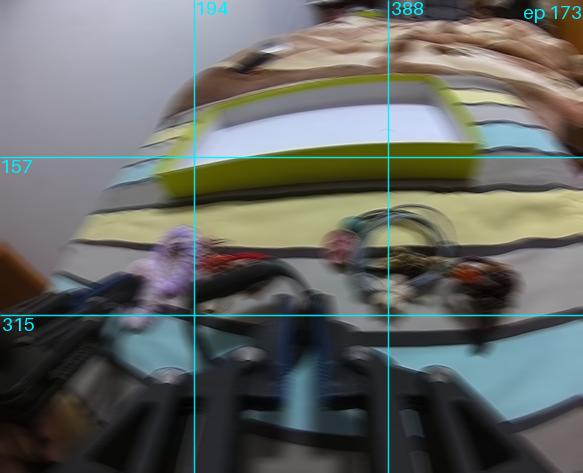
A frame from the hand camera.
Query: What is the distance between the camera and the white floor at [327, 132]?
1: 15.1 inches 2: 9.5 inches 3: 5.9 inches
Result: 2
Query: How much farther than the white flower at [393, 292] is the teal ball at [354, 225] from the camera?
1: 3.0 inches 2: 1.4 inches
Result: 2
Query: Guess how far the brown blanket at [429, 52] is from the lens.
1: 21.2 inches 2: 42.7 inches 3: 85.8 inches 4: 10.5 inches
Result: 1
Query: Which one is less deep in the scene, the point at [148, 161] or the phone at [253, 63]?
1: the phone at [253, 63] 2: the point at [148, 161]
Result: 2
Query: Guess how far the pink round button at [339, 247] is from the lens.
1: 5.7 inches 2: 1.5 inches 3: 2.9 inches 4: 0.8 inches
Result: 1
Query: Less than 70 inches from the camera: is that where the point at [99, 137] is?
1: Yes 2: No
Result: 1
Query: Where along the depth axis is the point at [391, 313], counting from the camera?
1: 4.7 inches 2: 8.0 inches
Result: 1
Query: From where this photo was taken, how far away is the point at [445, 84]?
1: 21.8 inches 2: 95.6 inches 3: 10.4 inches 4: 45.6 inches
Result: 3
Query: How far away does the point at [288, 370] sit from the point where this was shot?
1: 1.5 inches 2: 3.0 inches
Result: 2
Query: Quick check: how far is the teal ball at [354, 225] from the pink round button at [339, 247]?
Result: 0.6 inches
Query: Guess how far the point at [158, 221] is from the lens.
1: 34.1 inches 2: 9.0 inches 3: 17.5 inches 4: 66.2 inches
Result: 2
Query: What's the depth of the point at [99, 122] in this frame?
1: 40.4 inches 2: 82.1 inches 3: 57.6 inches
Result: 1
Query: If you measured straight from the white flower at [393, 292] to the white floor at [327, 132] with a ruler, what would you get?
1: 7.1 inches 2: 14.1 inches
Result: 1
